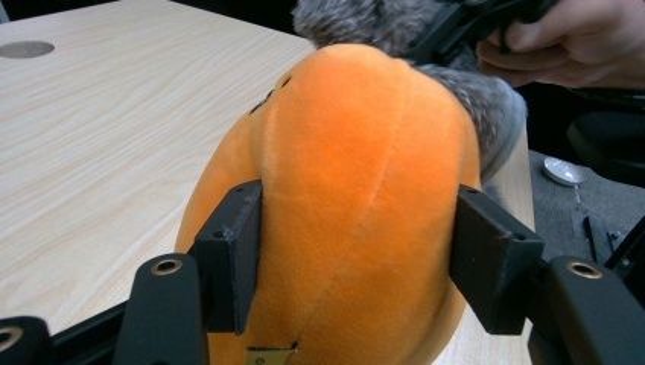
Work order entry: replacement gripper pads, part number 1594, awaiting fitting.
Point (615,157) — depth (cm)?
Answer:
26.5 cm
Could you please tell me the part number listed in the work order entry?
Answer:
Part number 1594.
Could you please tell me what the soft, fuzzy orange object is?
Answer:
It is a plush toy.
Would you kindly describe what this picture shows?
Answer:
A black two-jawed gripper is around a rounded orange plush toy at a pale wood-grain table, with a grey furry item and a person's hand holding something black behind it.
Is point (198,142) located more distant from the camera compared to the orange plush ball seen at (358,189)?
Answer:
Yep
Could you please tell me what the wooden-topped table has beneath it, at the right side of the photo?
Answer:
Beneath the table is a grey floor.
